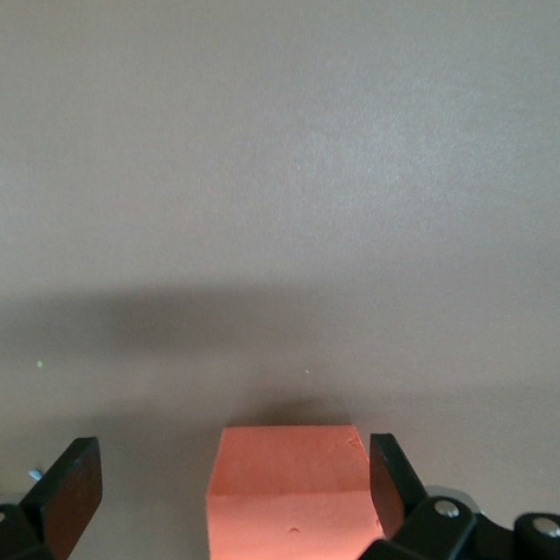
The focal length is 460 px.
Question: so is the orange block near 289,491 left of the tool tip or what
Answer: no

